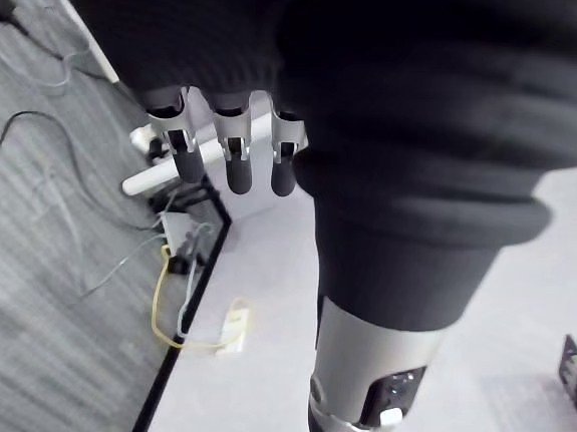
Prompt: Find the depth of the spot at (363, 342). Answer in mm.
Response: ~86 millimetres

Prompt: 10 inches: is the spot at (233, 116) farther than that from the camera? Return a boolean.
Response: False

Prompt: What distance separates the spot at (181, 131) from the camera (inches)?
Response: ~5.9 inches

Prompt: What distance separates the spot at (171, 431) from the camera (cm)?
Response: ~71.8 centimetres

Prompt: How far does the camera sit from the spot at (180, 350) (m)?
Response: ~0.946 metres

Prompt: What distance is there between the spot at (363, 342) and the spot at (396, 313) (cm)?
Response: ~1.7 centimetres

